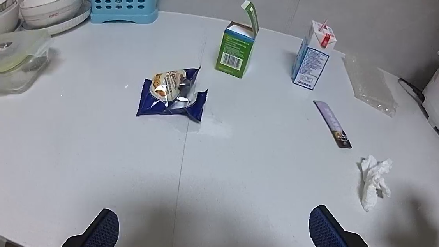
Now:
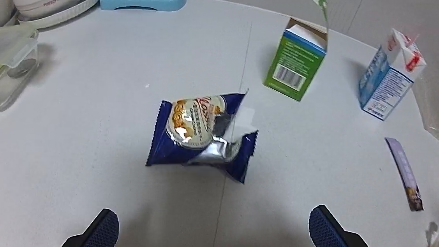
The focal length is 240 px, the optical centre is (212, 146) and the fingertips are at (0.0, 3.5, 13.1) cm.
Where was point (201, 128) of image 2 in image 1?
[171, 88]
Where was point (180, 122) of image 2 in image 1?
[158, 86]
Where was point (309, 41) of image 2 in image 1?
[242, 34]
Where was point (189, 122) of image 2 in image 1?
[164, 86]
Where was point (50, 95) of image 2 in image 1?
[59, 82]
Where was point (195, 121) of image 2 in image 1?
[168, 85]
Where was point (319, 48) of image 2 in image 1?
[249, 38]
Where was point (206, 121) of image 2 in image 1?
[175, 83]
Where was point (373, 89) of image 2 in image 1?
[299, 66]
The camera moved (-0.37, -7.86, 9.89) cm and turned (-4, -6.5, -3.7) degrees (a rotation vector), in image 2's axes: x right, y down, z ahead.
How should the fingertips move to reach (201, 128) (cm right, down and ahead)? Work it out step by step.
Match in image 1: (171, 88)
Lens distortion: small
Without the rotation = (171, 88) rotated by (4, 6.5, 3.7) degrees = (202, 69)
Parallax in y = 69 − 128 = -59 px
Pixels from centre = 69 − 146 = -77 px
Depth = (focal length × move down − pixels from centre × move ahead) ÷ parallax = (240 × (-7.86) − (-77) × 9.89) ÷ (-59) = (-1886.4 − (-761.53)) ÷ (-59) = -1124.87 ÷ (-59) = 19.1 cm
Right of the camera = (x − centre x) × depth ÷ focal length = (201 − 212) × 19.1 ÷ 240 = -0.9 cm
Down from the camera = (y − centre y) × depth ÷ focal length = (128 − 146) × 19.1 ÷ 240 = -1.4 cm
From the fingertips = (right, down, depth) − fingertips = (-0.9, -1.4, 19.1) − (0.0, 3.5, 13.1) = (-0.9, -4.9, 6.0) cm
If I closed now, would that point be between the fingertips? no
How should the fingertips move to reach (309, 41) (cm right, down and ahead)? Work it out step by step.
Match in image 1: (242, 34)
Lens distortion: too large to triangulate
Depth by eye ≈ 19.9 cm
Right of the camera ≈ 9.2 cm
Down from the camera ≈ -10.0 cm
From the fingertips = (right, down, depth) − fingertips = (9.2, -10.0, 19.9) − (0.0, 3.5, 13.1) = (9.2, -13.5, 6.8) cm
If I closed now, would that point be between the fingertips? no
